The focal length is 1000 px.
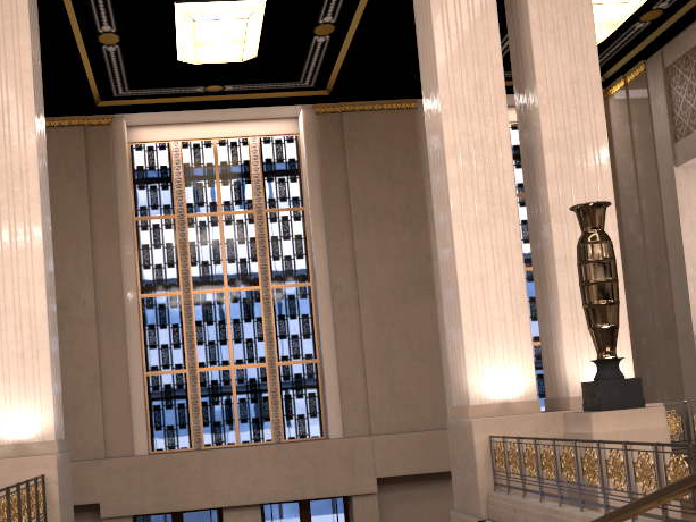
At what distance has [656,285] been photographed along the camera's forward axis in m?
16.6

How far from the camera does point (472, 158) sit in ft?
34.1

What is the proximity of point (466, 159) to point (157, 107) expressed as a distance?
25.5ft

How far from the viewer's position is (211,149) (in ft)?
57.5

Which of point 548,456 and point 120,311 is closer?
point 548,456

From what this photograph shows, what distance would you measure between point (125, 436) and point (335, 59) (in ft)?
22.4

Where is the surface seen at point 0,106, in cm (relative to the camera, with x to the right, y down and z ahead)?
(-340, -151, 974)

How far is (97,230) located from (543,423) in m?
9.18

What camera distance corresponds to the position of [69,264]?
1617cm

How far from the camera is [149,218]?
17.1 meters

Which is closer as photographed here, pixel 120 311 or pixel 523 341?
pixel 523 341

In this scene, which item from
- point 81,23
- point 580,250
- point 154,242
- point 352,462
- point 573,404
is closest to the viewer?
point 580,250

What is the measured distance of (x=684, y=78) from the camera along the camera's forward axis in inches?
615

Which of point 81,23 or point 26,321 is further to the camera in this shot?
point 81,23

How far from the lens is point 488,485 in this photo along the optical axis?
957 centimetres

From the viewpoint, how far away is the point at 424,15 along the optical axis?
1089cm

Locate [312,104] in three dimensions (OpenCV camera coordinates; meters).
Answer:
(-0.61, -2.64, 17.21)

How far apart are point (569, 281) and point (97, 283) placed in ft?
28.5

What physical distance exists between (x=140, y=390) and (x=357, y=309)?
3.85m

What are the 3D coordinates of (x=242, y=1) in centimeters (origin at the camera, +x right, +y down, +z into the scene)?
(-136, -331, 1300)

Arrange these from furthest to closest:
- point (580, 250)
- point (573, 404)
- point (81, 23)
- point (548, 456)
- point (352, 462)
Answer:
point (352, 462) → point (81, 23) → point (573, 404) → point (580, 250) → point (548, 456)

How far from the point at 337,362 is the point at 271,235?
2561 mm

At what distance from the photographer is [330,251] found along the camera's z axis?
16.9 metres
